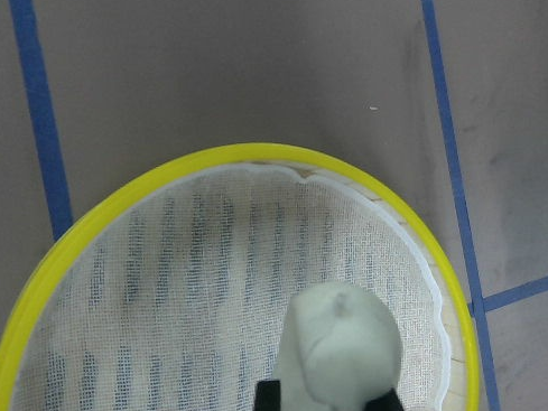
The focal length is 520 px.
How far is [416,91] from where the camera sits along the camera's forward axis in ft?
1.09

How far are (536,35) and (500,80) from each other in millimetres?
55

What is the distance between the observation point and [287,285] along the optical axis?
0.26m

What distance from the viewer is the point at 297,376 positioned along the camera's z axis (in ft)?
0.52

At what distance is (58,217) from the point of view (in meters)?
0.24

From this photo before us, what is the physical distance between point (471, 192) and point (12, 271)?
27.7cm

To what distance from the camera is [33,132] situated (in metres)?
0.24

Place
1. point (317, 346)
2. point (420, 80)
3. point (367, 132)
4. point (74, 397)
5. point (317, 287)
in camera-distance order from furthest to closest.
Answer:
point (420, 80)
point (367, 132)
point (74, 397)
point (317, 287)
point (317, 346)

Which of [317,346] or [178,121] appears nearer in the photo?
[317,346]

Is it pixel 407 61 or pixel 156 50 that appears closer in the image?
pixel 156 50

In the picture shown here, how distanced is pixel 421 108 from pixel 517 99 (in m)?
0.09

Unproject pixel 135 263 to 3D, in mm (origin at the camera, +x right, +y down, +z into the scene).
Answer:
(-61, 26, 228)

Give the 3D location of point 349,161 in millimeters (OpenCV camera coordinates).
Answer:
(45, -26, 307)

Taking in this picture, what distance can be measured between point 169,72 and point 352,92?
110 millimetres

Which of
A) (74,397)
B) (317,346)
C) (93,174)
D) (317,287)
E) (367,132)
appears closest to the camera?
(317,346)

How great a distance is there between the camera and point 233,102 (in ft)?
0.92

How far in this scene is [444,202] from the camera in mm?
336

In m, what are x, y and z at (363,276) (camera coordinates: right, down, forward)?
(0.045, 0.036, 0.259)

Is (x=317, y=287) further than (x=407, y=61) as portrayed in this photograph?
No

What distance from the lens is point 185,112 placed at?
0.27m

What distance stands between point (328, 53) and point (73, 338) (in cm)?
20.6

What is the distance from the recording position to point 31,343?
19.6 centimetres

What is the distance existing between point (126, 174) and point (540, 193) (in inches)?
11.57
